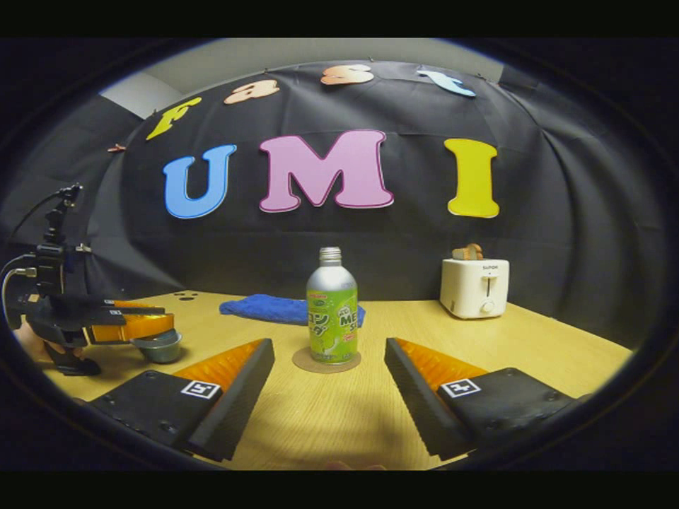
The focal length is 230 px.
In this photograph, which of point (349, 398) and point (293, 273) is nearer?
point (349, 398)

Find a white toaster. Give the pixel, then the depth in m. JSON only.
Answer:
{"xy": [474, 286], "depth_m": 0.411}

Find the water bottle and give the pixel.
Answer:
(332, 311)

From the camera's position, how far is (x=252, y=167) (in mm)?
596

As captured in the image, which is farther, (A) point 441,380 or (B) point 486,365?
(B) point 486,365

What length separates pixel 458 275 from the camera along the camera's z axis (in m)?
0.451

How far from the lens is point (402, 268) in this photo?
61.6 centimetres

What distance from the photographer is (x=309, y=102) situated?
1.840 feet

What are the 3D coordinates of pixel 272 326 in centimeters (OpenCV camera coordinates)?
(-14.2, 17.5, 44.1)

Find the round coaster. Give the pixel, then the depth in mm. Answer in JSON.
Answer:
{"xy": [327, 367], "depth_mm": 267}

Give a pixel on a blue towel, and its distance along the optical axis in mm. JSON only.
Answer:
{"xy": [271, 309], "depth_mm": 496}

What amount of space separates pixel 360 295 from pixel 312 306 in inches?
15.54

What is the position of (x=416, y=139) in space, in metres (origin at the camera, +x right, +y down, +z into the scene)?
(0.223, -0.374, 0.540)

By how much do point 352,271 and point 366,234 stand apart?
127 mm

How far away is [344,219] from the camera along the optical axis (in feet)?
1.971

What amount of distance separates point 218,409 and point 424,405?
0.086 meters

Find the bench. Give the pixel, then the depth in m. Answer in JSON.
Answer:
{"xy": [327, 417], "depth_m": 0.163}

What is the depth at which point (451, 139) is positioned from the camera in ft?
1.708

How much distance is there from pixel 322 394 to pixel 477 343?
0.918 ft

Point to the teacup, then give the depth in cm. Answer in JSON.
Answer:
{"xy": [159, 346], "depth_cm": 19.7}

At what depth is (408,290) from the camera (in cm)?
63.0

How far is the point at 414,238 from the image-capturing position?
593 mm

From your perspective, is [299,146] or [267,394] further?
[299,146]
